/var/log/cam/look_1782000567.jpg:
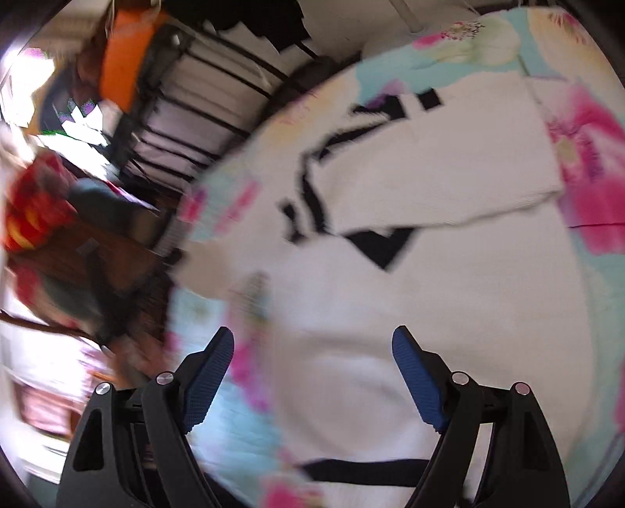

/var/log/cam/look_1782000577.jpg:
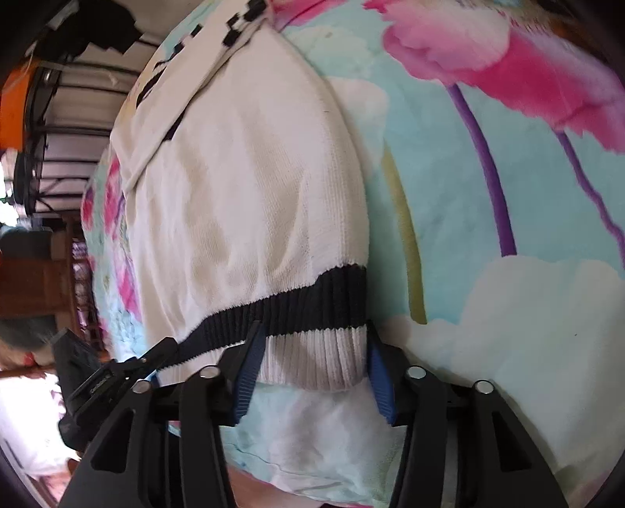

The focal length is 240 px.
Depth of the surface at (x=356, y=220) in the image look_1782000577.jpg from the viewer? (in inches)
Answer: 4.3
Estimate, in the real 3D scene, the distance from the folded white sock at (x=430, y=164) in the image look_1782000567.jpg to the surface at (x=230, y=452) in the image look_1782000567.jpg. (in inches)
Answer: 21.3
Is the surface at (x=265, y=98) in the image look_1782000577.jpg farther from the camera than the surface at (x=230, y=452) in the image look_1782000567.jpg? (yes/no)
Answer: no
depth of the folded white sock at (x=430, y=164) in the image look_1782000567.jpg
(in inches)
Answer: 8.2
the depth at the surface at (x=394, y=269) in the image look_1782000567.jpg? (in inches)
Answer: 8.6
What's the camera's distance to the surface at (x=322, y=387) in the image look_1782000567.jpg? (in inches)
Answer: 9.4
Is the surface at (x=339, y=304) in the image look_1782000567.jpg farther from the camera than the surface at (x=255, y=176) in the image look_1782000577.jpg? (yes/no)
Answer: yes
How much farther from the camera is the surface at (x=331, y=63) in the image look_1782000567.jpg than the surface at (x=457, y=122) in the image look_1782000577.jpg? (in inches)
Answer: 15.9
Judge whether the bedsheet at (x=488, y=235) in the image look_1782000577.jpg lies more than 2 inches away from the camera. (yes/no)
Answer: yes
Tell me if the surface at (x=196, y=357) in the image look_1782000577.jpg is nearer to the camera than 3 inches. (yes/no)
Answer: no
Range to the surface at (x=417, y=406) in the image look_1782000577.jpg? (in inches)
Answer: 2.4
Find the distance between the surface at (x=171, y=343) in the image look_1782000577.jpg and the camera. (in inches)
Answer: 7.4
